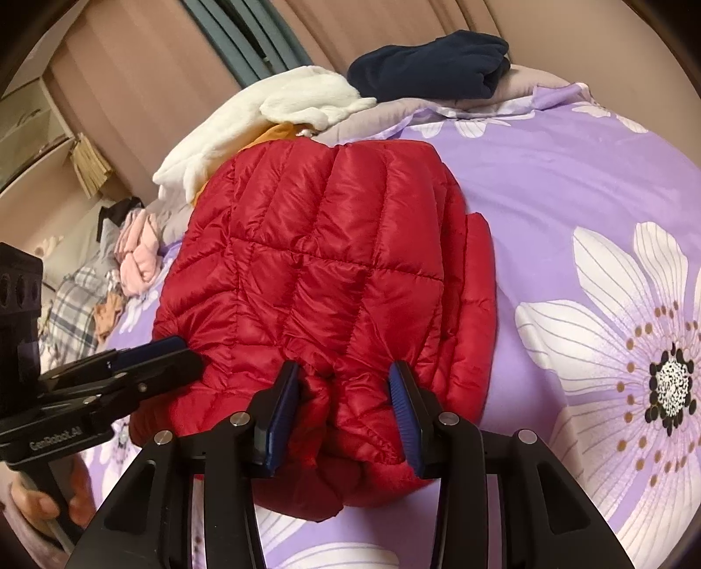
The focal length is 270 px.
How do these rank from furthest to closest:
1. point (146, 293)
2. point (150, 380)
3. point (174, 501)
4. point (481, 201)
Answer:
point (146, 293)
point (481, 201)
point (150, 380)
point (174, 501)

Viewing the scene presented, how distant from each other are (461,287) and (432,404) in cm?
8.3

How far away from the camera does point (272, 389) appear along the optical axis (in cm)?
9.4

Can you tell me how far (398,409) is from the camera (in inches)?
3.76

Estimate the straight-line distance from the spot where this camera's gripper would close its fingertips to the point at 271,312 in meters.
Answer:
0.050

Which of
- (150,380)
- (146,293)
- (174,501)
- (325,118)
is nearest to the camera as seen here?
(174,501)

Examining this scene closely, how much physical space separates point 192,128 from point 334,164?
1499 millimetres

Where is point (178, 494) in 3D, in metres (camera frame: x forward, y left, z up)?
(0.046, 0.045, -0.051)

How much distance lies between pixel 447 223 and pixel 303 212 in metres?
0.095

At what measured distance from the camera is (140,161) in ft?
3.630

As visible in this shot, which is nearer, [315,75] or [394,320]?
[394,320]

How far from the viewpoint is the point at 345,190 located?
0.402 feet

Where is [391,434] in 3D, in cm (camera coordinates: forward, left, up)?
(10.4, -1.8, -5.7)

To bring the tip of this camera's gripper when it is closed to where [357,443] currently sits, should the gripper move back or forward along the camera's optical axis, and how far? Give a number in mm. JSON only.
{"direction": "back", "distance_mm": 24}

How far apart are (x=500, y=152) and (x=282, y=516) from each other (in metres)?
0.401

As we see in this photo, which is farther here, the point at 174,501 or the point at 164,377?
the point at 164,377

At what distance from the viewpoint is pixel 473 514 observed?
4.0cm

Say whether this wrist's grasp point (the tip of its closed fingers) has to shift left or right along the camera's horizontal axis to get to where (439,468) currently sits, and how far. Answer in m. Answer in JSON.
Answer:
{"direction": "right", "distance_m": 0.024}

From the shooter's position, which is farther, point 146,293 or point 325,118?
point 146,293

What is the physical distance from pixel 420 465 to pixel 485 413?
0.230 feet

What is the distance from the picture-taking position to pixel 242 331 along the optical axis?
13.2cm

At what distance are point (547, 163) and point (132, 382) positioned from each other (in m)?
0.379

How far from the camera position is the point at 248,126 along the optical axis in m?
0.482

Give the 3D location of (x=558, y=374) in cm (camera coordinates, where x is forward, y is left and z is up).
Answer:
(10.5, -10.7, -3.8)

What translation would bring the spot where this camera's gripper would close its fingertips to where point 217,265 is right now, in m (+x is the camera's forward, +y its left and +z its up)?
(0.019, 0.081, 0.058)

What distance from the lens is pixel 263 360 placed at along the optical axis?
0.122 meters

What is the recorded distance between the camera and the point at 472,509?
4.2 centimetres
